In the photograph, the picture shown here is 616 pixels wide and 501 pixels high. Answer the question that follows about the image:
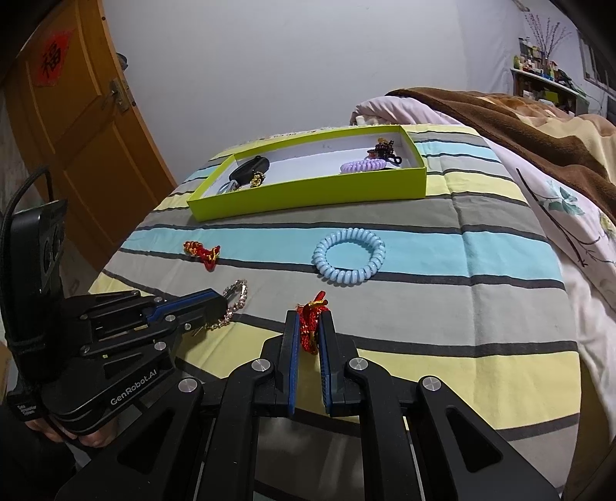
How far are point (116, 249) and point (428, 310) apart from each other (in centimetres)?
166.3

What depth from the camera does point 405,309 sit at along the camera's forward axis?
0.140 meters

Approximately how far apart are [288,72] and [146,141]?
799 millimetres

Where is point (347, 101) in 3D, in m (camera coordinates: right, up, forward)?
(0.240, 0.904, 1.138)

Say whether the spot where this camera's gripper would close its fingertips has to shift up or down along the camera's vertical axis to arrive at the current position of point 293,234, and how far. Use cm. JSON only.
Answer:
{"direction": "up", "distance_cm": 5.9}

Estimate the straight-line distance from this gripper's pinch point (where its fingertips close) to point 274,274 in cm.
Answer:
7.0

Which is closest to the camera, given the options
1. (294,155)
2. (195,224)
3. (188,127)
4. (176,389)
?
(176,389)

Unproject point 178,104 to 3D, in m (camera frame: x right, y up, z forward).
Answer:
(-0.708, 0.853, 0.962)

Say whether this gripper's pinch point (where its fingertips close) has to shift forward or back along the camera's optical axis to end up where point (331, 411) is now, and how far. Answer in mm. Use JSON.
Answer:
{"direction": "back", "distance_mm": 64}

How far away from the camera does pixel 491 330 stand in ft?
0.354

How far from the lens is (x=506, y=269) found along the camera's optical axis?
0.128 m

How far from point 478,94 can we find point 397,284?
873 millimetres

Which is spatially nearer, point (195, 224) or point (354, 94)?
point (195, 224)

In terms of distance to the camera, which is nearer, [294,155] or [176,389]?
[176,389]

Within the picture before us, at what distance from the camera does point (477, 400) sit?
85 millimetres

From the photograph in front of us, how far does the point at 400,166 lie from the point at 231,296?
0.238 meters

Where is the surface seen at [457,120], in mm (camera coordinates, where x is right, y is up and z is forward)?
(371, 339, 420)

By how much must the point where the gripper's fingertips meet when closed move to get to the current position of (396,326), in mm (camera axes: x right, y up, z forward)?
(54, -5, 4)

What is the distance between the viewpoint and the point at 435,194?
0.672ft

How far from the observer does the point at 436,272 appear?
149mm

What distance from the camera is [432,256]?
0.160 metres

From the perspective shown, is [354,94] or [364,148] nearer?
[364,148]

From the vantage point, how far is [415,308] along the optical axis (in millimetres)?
138

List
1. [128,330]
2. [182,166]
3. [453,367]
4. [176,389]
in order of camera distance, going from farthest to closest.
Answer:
[182,166]
[128,330]
[453,367]
[176,389]

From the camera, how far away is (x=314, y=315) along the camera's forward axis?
0.408 ft

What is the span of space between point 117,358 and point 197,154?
4.623 ft
